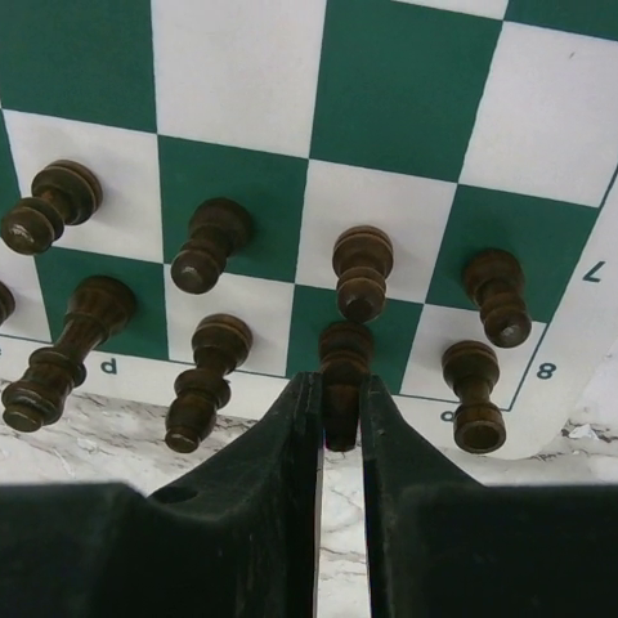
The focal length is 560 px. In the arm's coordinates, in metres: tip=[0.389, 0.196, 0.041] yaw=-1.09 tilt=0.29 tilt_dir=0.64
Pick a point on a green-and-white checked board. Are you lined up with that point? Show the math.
Green-and-white checked board: at (399, 77)
Going straight down, the gripper lands at: (345, 357)
Gap right in the image ≈ 0.013 m
Gap up in the image ≈ 0.072 m
Image right, in the arm's axes = (cos(yaw), sin(yaw)) = (cos(-1.09), sin(-1.09)) = (0.462, -0.887)
Image up, in the arm's axes = (-sin(yaw), cos(yaw)) = (0.887, 0.462)
Move = gap right × image right + gap up × image up = 0.013 × (0.462, -0.887) + 0.072 × (0.887, 0.462) = (0.070, 0.022) m
Goal = tip + move = (0.389, 0.196) + (0.070, 0.022) = (0.459, 0.218) m
Distance to move = √(0.070² + 0.022²) = 0.073 m
Lined up (within 0.02 m)? 0.073 ≥ 0.02, so no
